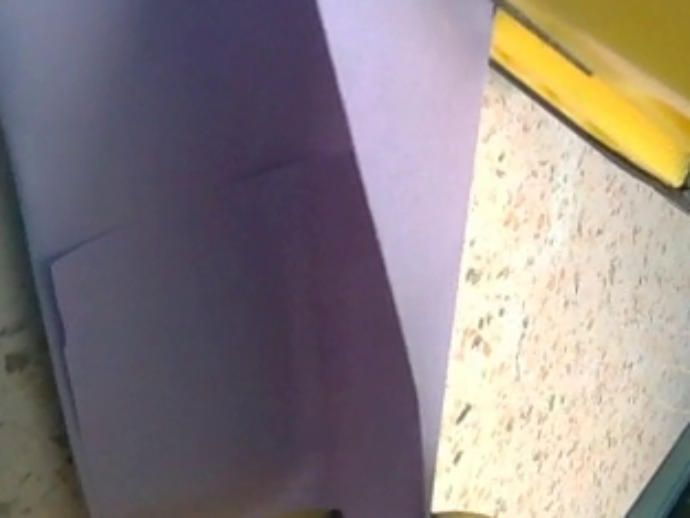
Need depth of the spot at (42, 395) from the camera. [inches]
3.3

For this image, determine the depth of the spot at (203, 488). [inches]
3.7

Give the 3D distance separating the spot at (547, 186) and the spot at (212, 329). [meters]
0.106

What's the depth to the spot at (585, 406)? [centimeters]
23.0

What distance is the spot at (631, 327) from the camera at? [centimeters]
25.1

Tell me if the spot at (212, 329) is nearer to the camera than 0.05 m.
no

